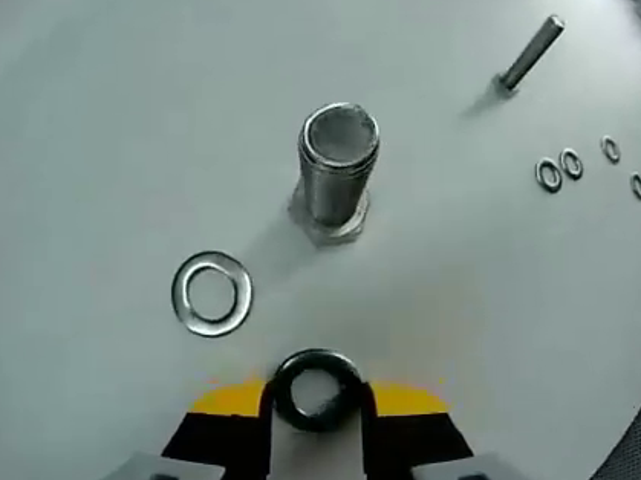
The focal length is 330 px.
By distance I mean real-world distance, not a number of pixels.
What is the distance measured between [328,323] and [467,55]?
0.553 feet

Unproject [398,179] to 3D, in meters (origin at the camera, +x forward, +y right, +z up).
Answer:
(0.140, 0.035, 0.027)

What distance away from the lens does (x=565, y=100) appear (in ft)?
0.505

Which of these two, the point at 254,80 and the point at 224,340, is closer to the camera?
the point at 224,340

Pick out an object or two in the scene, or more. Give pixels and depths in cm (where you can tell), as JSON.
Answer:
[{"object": "round white table", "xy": [78, 100], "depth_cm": 14.9}, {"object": "dark ring washer", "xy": [315, 390]}, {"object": "silver washer", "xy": [211, 292], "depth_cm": 13.0}, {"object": "wide threaded stud", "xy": [335, 165], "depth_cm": 7.1}, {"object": "slim bolt", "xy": [528, 54], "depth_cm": 11.8}]

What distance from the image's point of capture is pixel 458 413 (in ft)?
0.400

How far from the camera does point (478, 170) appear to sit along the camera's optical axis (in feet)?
0.466

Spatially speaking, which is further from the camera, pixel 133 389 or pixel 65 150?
pixel 65 150

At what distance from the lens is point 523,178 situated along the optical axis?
142mm

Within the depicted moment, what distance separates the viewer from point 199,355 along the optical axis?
12.6 cm

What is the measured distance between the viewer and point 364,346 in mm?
127

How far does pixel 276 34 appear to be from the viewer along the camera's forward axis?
0.156 m

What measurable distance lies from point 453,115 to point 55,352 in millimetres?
245

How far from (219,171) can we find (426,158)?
0.095m

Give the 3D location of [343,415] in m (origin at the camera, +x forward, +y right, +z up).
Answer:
(0.121, 0.010, -0.073)

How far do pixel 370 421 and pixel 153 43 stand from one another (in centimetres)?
22.3

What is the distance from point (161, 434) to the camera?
0.387 feet

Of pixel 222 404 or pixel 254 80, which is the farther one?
pixel 254 80
